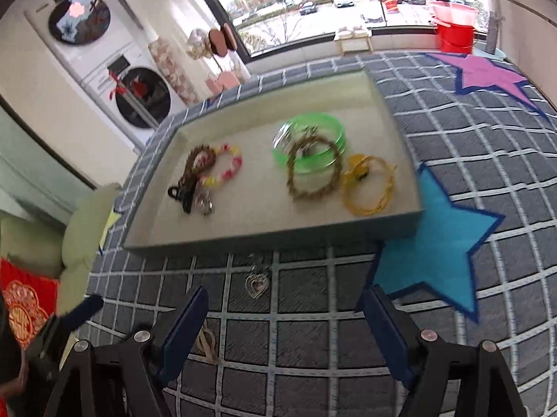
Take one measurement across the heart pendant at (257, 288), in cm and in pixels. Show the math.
Real size ≈ 1.9 cm
Edge pixels: (257, 274), (257, 298)
Apparent size = 298 − 274 = 24 px
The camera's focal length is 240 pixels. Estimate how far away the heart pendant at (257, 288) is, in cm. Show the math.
Depth = focal length × real size / apparent size = 240 × 1.9 / 24 = 19.0 cm
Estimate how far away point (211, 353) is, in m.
0.161
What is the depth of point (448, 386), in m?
0.094
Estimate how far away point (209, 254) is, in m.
0.204
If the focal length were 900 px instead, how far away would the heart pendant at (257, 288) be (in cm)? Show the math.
Depth = focal length × real size / apparent size = 900 × 1.9 / 24 = 71.2 cm
